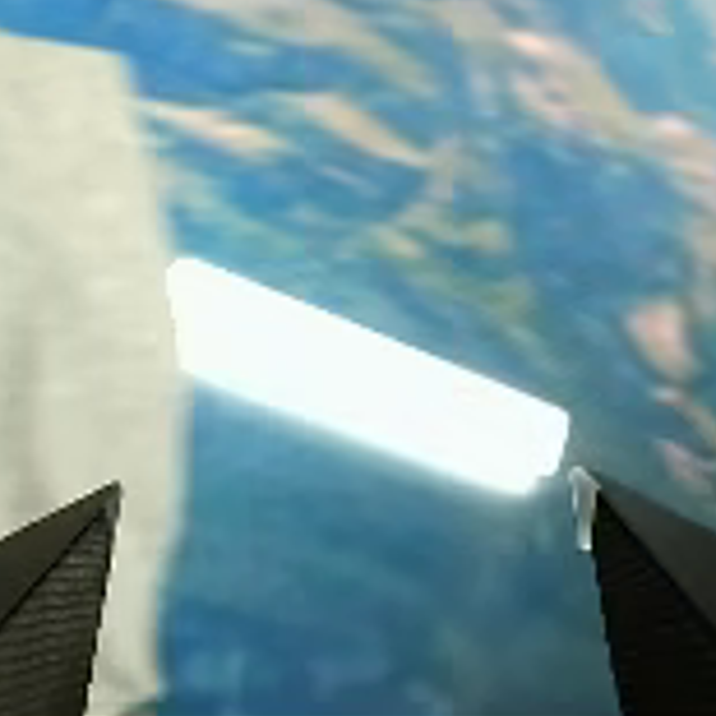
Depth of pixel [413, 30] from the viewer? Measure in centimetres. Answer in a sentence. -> Pixel [413, 30] sits about 44 centimetres away.
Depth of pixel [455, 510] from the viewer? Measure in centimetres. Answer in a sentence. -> Pixel [455, 510] sits about 40 centimetres away.
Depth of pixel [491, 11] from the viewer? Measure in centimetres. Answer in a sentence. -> Pixel [491, 11] sits about 46 centimetres away.
